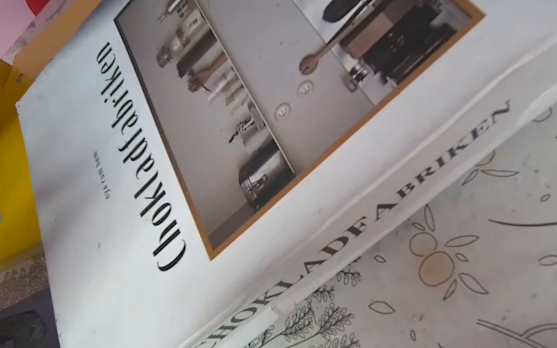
measured depth of the spot at pixel x=430, y=44:
12.6 cm
the spot at pixel x=266, y=32 distance to camera:
17.0 cm
distance from camera to the spot at pixel x=133, y=42:
21.9 cm
the spot at pixel x=321, y=23 depth value:
15.4 cm
Euclidean the spot at pixel x=521, y=162–the spot at pixel x=133, y=42:
18.2 cm
